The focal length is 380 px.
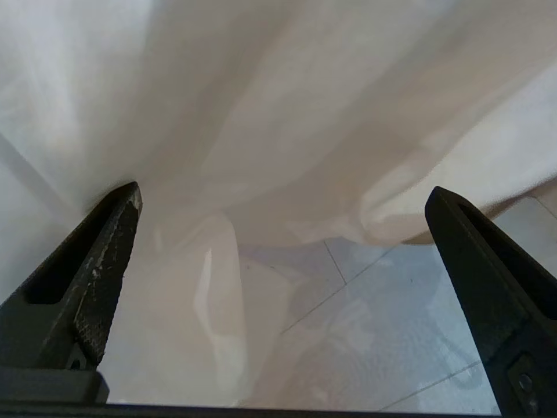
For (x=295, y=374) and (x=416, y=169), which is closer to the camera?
(x=416, y=169)

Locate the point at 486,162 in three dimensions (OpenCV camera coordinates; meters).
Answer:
(0.119, -0.027, 0.226)

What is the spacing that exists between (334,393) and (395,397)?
11.4 cm

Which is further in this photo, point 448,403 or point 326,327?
point 326,327

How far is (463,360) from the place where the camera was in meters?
0.527

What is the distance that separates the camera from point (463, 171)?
0.757 ft

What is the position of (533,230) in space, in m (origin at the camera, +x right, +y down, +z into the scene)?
(0.311, 0.027, 0.482)

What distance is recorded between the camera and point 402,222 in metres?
0.251

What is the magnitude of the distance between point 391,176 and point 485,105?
0.061m

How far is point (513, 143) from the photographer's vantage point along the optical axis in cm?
21.9

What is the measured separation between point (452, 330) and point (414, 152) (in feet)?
1.338

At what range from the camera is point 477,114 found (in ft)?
0.702

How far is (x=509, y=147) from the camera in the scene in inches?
8.66

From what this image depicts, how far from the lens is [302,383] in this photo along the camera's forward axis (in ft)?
2.316

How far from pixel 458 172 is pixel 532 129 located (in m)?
0.042

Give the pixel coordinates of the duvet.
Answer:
(249,104)

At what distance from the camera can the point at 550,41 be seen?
19.1cm

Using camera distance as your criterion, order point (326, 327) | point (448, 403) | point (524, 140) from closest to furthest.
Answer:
point (524, 140)
point (448, 403)
point (326, 327)
